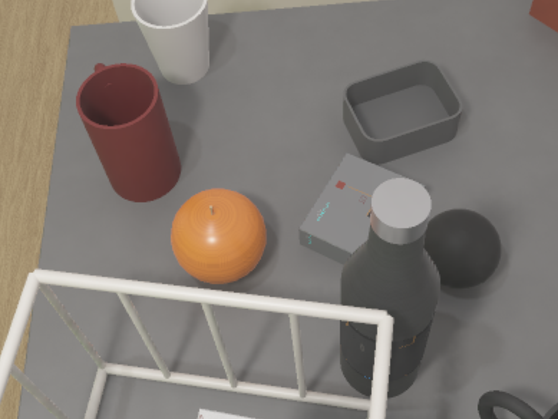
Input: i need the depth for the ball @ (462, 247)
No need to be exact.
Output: It's about 23 in away.
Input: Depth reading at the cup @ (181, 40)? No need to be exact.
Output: About 27 in.
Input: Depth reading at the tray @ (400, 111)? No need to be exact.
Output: Its depth is about 28 in.
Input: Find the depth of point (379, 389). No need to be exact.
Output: Roughly 16 in.
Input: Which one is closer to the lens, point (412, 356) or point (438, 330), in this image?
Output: It looks like point (412, 356) is nearer.
